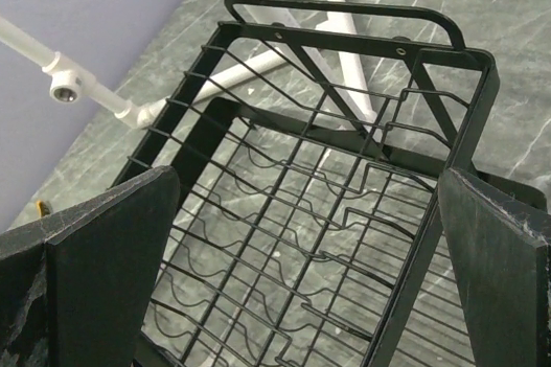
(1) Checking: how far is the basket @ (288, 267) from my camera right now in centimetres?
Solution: The camera sees the basket at a depth of 49.3 centimeters.
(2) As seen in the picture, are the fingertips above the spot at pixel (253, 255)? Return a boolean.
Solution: True.
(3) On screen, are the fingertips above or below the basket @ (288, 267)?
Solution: In the image, the fingertips are above the basket @ (288, 267).
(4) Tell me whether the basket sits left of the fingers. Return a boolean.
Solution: True
